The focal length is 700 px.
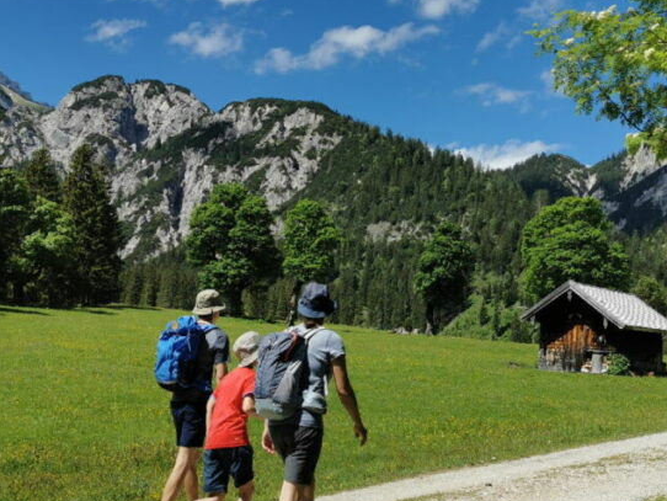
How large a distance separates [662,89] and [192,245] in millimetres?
61033

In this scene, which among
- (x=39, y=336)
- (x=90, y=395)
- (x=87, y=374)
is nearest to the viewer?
(x=90, y=395)

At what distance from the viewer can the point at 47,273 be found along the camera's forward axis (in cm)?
6319

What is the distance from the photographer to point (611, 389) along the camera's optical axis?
3000cm

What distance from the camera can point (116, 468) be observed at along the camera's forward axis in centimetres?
1339

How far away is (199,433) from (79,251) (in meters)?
64.8

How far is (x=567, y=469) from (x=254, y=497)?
604 centimetres

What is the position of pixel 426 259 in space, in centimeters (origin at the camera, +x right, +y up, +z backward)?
(1046, -89, -7670)

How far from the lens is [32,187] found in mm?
74109

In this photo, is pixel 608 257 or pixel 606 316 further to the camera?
pixel 608 257

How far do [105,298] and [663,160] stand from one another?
244ft

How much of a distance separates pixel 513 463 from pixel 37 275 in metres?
56.4

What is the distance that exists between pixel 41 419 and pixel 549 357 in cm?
3187

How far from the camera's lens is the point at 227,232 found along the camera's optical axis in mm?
67880

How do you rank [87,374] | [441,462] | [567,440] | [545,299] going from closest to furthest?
[441,462]
[567,440]
[87,374]
[545,299]

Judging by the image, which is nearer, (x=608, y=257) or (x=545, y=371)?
(x=545, y=371)

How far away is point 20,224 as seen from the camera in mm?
60736

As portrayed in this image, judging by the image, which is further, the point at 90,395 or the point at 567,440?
the point at 90,395

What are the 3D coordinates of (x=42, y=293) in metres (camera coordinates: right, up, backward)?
(-26.51, -3.77, -68.27)

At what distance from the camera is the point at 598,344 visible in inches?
1589

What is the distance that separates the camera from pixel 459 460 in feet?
46.3

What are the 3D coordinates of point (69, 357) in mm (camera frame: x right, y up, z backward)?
(-10379, -4184, -29584)

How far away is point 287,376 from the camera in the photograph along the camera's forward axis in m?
6.44
